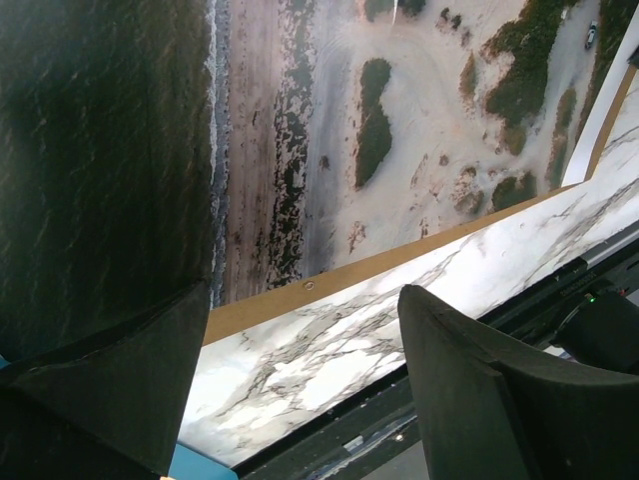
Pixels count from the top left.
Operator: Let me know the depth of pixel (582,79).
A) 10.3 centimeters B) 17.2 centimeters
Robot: B
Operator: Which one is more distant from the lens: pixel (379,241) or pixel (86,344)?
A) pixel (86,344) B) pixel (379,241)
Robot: B
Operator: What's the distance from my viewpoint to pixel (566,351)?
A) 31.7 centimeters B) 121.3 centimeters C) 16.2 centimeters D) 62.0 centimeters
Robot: A
